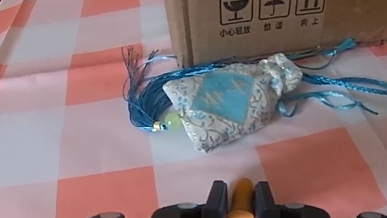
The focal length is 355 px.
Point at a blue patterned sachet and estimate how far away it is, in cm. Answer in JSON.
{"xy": [227, 105], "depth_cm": 18.9}
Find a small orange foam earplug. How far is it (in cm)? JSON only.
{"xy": [241, 199], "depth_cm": 13.7}
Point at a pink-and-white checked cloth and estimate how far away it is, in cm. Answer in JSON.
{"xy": [94, 129], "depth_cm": 19.9}
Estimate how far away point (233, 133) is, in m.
0.187
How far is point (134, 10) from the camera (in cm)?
29.3
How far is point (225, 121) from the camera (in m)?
0.185
